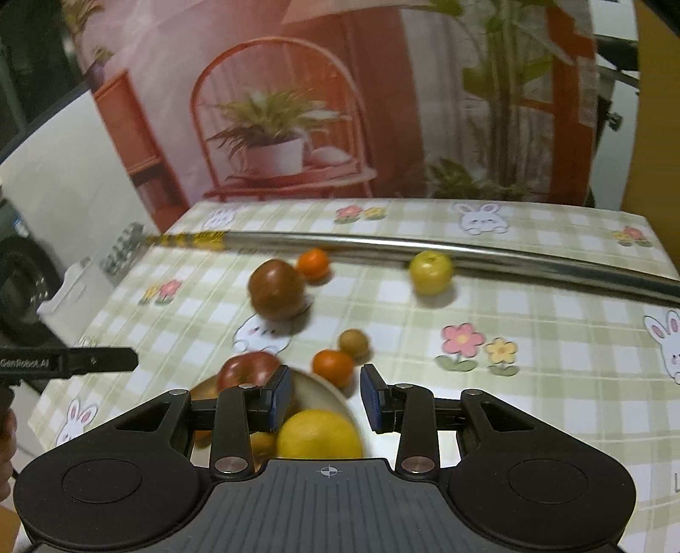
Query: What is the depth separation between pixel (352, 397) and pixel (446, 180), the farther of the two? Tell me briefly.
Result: 35.2cm more distance.
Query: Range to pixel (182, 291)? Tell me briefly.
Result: Maybe 44.1cm.
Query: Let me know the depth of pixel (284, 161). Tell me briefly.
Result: 69.0cm, roughly.
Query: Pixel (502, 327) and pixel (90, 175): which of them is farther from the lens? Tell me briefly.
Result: pixel (90, 175)
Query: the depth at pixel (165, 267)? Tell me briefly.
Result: Maybe 50.3cm.
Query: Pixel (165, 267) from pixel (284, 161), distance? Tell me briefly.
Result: 37.1cm or so.
